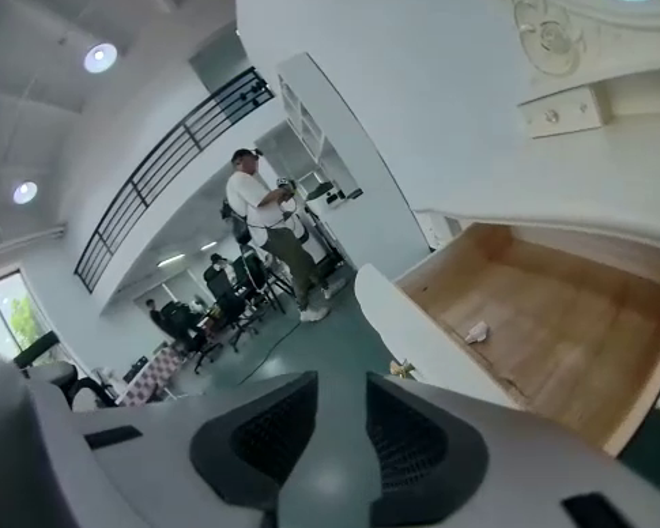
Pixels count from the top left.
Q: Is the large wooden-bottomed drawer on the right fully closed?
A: No, it's open.
Q: depth from camera for the small crumpled white scrap at [478, 331]
A: 0.23 meters.
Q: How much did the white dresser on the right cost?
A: The photo can't show what the dresser cost.
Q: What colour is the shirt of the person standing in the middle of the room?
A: The standing person's shirt is white.
